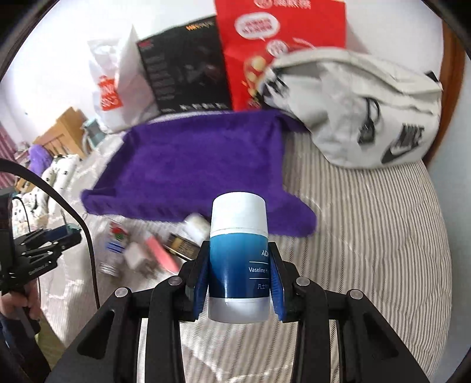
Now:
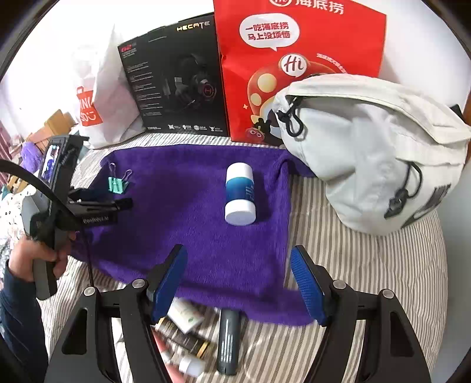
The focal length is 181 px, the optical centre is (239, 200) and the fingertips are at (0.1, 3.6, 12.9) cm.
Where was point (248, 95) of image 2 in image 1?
[246, 74]
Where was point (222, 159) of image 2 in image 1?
[228, 122]
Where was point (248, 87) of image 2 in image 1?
[245, 68]
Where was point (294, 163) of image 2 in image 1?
[284, 120]
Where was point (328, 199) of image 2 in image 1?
[315, 144]
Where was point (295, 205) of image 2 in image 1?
[288, 151]
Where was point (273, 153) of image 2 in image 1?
[268, 113]
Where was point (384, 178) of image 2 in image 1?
[349, 111]
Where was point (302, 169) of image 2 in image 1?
[292, 125]
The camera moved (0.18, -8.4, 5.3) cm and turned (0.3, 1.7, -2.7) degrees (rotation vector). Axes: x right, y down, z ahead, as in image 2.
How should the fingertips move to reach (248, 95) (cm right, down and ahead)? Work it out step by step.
In image 1: (246, 74)
Lens distortion: too large to triangulate
Depth ≈ 23.3 cm
Right of the camera ≈ 1.4 cm
Down from the camera ≈ -15.3 cm
Offset = (right, down, depth) − fingertips = (1.4, -15.3, 23.3) − (0.1, 3.6, 12.9) = (1.3, -18.9, 10.4) cm
Between the fingers? no
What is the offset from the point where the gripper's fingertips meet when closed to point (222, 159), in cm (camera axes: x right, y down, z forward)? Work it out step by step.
In image 1: (228, 122)
Lens distortion: too large to triangulate
Depth ≈ 26.6 cm
Right of the camera = (x − centre x) × depth ÷ focal length = (222 − 239) × 26.6 ÷ 181 = -2.5 cm
Down from the camera = (y − centre y) × depth ÷ focal length = (159 − 200) × 26.6 ÷ 181 = -6.0 cm
Offset = (right, down, depth) − fingertips = (-2.5, -6.0, 26.6) − (0.1, 3.6, 12.9) = (-2.6, -9.6, 13.7) cm
Between the fingers? no
